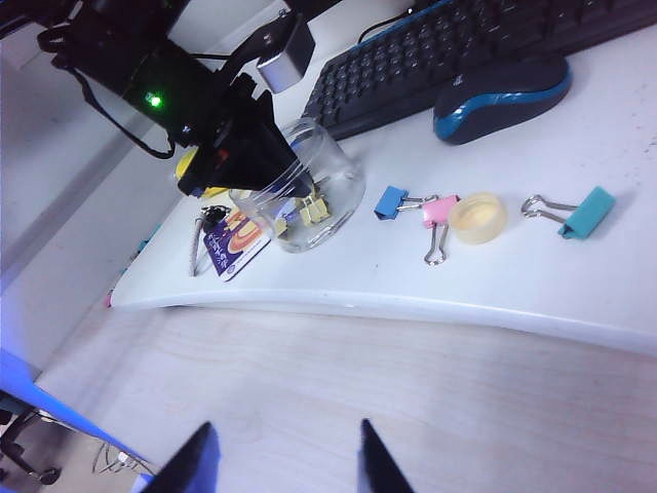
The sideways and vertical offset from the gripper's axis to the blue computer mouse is 0.113 m right and 0.003 m up.
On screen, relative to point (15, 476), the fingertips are higher.
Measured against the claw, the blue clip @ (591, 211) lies right.
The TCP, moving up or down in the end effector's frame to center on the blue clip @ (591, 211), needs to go 0.024 m down.
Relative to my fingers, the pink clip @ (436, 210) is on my right.
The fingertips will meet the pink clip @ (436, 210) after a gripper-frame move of 0.072 m right, 0.060 m down and 0.214 m forward.
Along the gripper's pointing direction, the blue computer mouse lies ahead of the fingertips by 0.261 m.
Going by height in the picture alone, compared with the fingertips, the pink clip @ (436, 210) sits higher.
